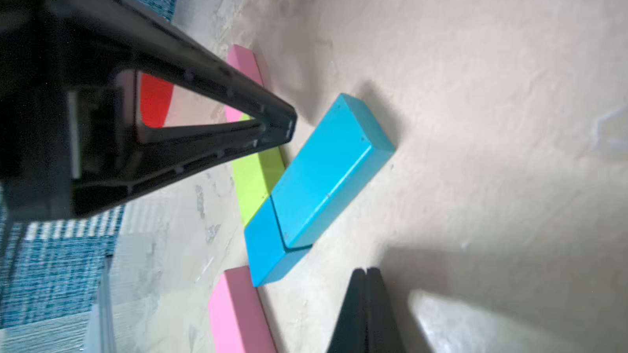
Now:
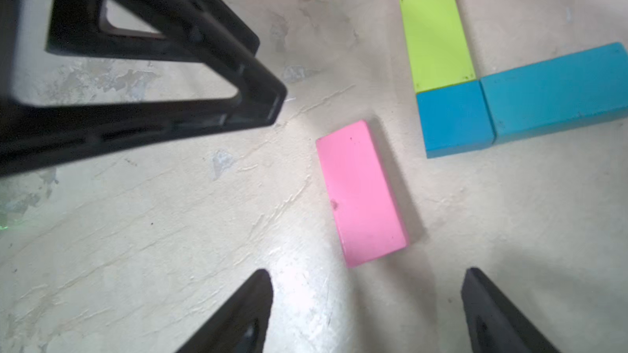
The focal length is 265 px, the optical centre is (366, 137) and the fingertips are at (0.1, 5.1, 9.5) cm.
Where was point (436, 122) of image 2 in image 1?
[254, 254]
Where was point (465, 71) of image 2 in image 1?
[262, 190]
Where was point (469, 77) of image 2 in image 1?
[265, 196]
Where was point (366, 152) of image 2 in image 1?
[228, 307]
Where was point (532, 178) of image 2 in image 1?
[344, 268]
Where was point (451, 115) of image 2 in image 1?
[261, 241]
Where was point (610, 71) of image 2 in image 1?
[340, 131]
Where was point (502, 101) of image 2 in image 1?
[284, 210]
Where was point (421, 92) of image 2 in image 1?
[246, 225]
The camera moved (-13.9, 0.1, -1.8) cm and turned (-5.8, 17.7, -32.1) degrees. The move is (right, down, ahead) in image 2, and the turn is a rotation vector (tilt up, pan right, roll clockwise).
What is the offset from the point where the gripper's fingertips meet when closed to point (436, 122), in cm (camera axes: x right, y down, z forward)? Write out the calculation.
Same point in image 1: (254, 254)
Lens distortion: small
Without the rotation = (254, 254) rotated by (5.8, -17.7, 32.1) degrees = (96, 131)
Shift in x = 96 - 436 = -340 px
Pixels from centre = 96 - 366 = -270 px
Depth = (focal length * move right - pixels from centre * move ahead) / shift = (265 * (-13.9) - (-270) * (-1.8)) / (-340) = (-3683.5 - 486) / (-340) = -4169.5 / (-340) = 12.3 cm
Right of the camera = (x - centre x) * depth / focal length = (436 - 366) * 12.3 / 265 = 3.2 cm
Down from the camera = (y - centre y) * depth / focal length = (122 - 137) * 12.3 / 265 = -0.7 cm
Offset = (right, down, depth) - fingertips = (3.2, -0.7, 12.3) - (0.1, 5.1, 9.5) = (3.1, -5.8, 2.8) cm
Would the fingertips close on that exact spot? no
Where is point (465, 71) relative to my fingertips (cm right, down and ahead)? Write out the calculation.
Same point in image 1: (262, 190)
Lens distortion: small
Without the rotation = (262, 190) rotated by (5.8, -17.7, 32.1) degrees = (147, 70)
Shift in x = 147 - 465 = -318 px
Pixels from centre = 147 - 366 = -219 px
Depth = (focal length * move right - pixels from centre * move ahead) / shift = (265 * (-13.9) - (-219) * (-1.8)) / (-318) = (-3683.5 - 394.2) / (-318) = -4077.7 / (-318) = 12.8 cm
Right of the camera ~ 4.8 cm
Down from the camera ~ -3.0 cm
Offset = (right, down, depth) - fingertips = (4.8, -3.0, 12.8) - (0.1, 5.1, 9.5) = (4.7, -8.1, 3.3) cm
Would the fingertips close on that exact spot? no
